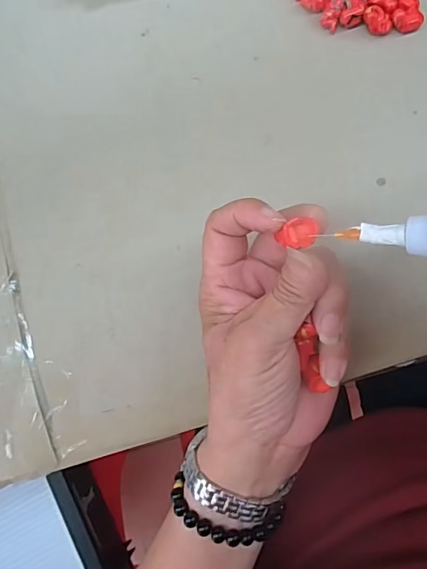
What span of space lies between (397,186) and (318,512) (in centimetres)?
22.0

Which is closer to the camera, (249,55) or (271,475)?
(271,475)

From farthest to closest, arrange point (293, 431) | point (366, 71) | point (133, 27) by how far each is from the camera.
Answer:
point (133, 27) > point (366, 71) > point (293, 431)

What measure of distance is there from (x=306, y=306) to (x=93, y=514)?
17.79 inches

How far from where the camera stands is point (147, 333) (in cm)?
30.5

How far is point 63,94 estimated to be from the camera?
32.2 centimetres

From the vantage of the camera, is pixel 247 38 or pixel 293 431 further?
pixel 247 38

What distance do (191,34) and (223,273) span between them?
19.1 centimetres

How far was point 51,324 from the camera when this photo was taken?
31.6 centimetres

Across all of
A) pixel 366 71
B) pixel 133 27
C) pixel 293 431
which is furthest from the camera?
pixel 133 27

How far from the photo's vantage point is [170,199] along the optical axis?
30.0 centimetres

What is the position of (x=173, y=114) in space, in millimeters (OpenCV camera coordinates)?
(-27, -118, 304)

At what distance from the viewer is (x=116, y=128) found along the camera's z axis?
31.1 cm

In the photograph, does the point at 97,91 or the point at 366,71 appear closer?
the point at 366,71

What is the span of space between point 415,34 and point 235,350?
24.8cm

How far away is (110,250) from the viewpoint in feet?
1.018

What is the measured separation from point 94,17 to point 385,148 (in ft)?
0.754

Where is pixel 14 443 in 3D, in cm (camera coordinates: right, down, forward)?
(-12.8, 10.2, 32.2)

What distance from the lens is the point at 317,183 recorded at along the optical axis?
0.287m

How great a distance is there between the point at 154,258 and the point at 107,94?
0.400 ft

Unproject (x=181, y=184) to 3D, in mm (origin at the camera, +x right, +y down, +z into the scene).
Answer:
(-20, -68, 299)

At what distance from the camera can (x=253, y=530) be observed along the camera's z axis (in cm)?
25.6

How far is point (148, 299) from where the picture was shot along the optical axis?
11.98 inches
